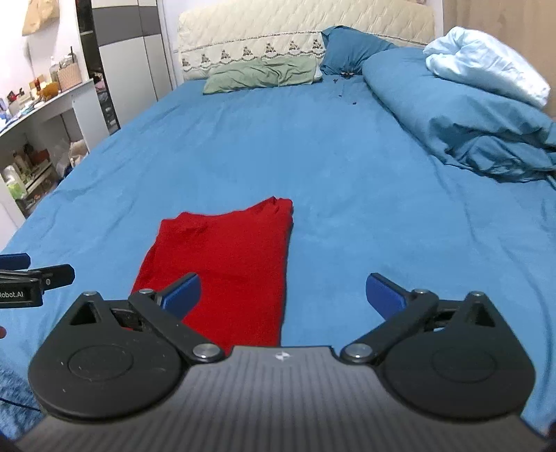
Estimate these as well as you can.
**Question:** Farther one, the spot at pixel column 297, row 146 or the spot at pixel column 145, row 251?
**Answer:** the spot at pixel column 297, row 146

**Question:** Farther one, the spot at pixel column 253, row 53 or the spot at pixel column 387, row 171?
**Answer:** the spot at pixel column 253, row 53

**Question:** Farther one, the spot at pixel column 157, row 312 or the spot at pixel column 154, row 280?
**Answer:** the spot at pixel column 154, row 280

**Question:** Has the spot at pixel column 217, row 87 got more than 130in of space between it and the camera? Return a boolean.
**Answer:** false

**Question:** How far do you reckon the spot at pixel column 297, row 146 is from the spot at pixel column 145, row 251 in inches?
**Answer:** 18.9in

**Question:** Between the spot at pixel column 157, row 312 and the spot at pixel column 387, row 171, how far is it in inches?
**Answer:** 22.6in

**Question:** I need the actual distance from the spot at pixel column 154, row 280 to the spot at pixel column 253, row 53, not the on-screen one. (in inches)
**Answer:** 64.7in

